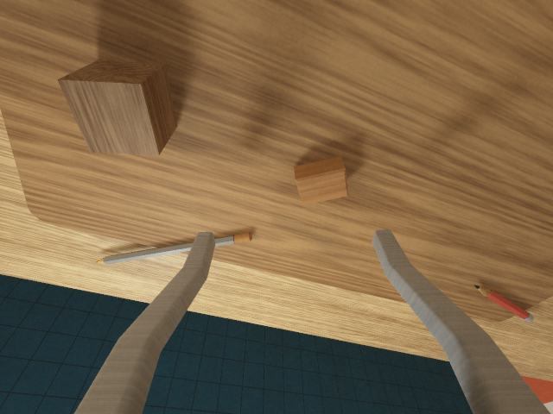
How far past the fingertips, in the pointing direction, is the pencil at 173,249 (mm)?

38

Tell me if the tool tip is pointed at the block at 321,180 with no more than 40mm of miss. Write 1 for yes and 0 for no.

1

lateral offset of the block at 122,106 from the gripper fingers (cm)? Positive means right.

-7.7

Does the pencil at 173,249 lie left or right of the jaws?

left

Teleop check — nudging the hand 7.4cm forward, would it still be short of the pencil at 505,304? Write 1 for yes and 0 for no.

0

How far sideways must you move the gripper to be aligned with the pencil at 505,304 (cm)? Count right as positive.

22.5

